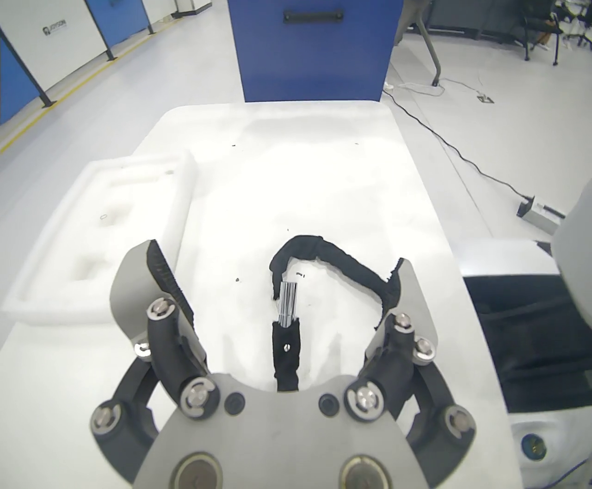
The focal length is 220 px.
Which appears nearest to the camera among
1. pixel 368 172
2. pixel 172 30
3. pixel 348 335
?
pixel 348 335

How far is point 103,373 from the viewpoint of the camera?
0.227 m

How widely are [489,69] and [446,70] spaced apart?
1.814 feet

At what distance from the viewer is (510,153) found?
1386 mm

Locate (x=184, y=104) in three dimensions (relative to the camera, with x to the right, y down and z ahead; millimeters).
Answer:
(-906, -1326, 1979)

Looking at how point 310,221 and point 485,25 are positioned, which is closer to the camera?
point 310,221

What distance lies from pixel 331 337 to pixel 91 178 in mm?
483

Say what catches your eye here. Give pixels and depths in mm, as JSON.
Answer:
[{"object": "lock", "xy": [333, 260], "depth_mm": 286}]

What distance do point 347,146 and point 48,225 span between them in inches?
21.46

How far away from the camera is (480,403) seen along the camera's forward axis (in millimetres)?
197

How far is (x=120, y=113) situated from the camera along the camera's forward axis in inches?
77.95

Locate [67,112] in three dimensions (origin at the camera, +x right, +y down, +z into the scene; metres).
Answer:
(-2.272, -1.433, 2.124)

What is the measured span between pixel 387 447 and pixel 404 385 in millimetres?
23

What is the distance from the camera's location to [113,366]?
0.232 m

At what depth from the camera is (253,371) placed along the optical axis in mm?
228

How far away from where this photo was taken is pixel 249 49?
0.545m

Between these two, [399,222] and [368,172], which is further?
[368,172]

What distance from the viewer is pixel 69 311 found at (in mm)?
241
